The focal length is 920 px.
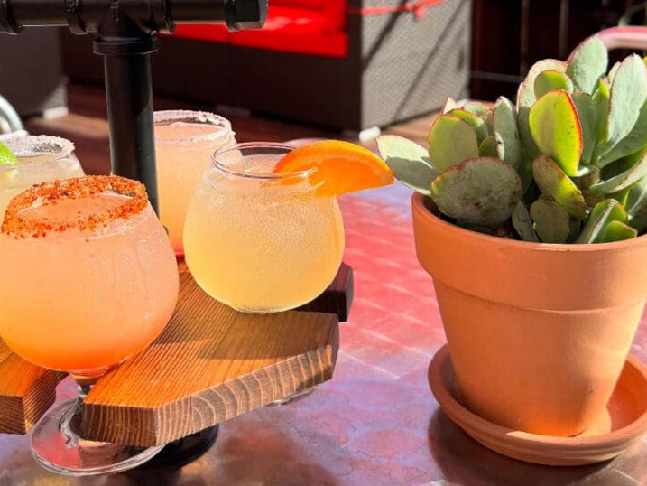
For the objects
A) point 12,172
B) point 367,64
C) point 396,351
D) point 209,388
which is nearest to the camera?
point 209,388

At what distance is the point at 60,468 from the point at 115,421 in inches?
4.6

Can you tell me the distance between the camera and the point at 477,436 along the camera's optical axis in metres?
0.63

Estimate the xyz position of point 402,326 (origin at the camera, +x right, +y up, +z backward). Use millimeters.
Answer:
(70, -74, -812)

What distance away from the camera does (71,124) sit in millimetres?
4213

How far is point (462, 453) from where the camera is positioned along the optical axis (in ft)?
2.07

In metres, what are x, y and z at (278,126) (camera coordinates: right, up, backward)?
(-0.20, 0.52, -4.10)

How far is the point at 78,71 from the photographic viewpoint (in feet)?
16.7

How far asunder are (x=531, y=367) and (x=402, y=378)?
0.16 metres

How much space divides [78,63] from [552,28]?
8.30 ft

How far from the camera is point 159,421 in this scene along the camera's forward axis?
0.50 m

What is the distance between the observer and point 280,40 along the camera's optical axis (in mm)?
3990

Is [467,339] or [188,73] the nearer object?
[467,339]

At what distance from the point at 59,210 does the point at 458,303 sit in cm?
26

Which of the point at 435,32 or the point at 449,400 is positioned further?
the point at 435,32

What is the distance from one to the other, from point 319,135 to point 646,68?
11.2 ft

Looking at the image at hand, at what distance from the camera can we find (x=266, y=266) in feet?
1.99

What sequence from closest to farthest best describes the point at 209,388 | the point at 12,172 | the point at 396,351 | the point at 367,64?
the point at 209,388, the point at 12,172, the point at 396,351, the point at 367,64

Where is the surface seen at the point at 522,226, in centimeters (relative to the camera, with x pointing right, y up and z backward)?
(12, 1, -57)

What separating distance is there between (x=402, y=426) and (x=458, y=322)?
0.33ft

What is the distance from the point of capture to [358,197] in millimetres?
1124

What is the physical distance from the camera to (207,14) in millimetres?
572

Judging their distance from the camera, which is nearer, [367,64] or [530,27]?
[367,64]
